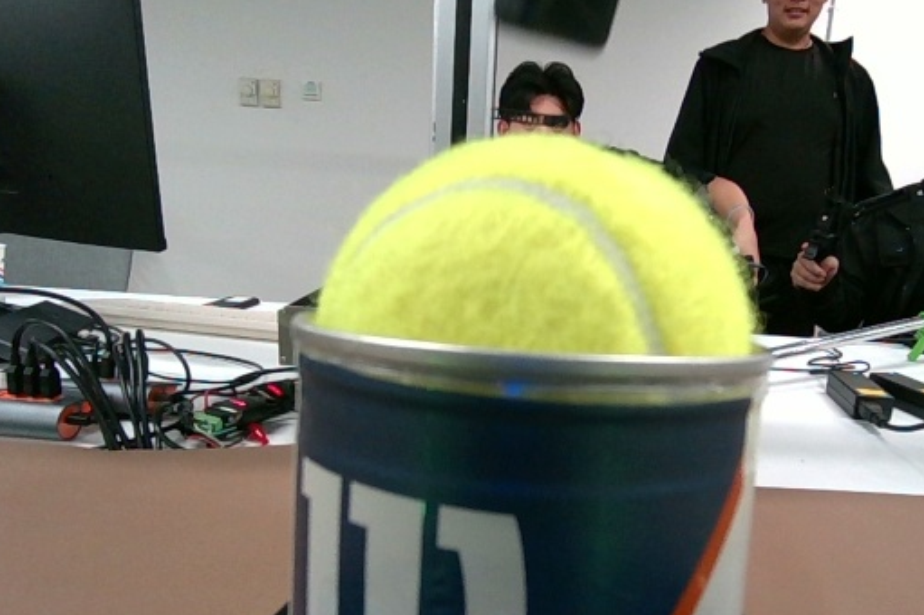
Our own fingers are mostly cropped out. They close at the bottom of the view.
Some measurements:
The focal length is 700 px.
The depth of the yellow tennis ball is nine centimetres.
